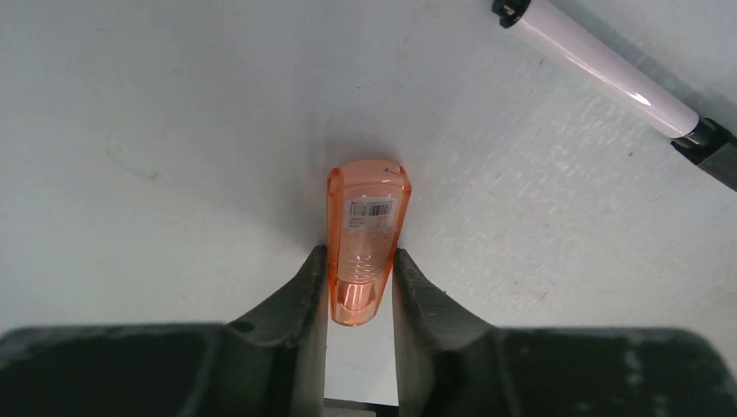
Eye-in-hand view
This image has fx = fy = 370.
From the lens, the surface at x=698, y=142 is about 11.2 centimetres away.
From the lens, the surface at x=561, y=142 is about 12.1 centimetres away.
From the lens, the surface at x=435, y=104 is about 11.0 centimetres away.
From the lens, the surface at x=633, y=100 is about 10.3 centimetres away.
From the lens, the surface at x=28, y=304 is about 16.6 centimetres away.
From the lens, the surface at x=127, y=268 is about 15.3 centimetres away.
